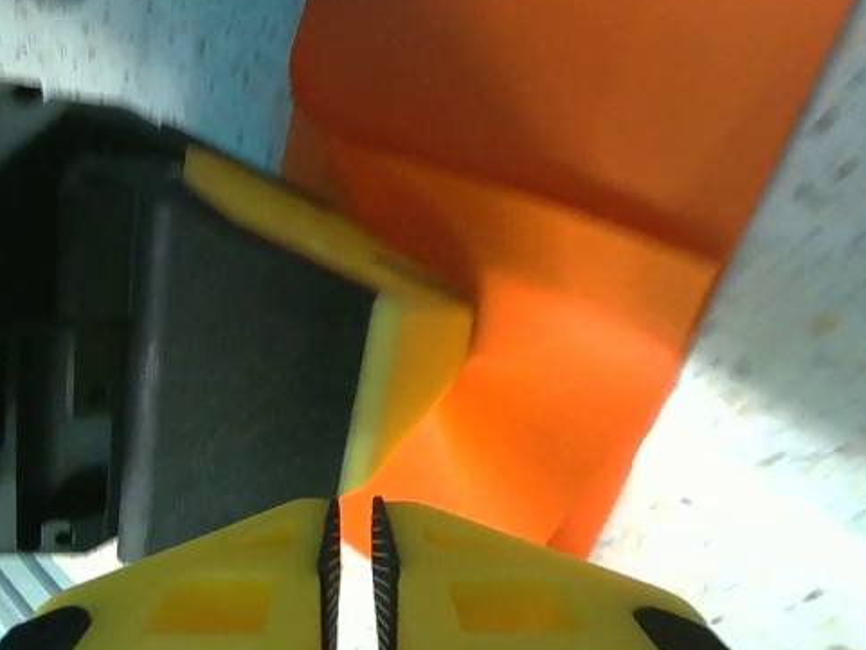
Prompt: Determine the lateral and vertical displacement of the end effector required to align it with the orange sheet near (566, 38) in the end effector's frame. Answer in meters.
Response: It's 0.036 meters right and 0.055 meters up.

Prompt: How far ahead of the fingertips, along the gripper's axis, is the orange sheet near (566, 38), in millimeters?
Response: Estimated 57 millimeters.

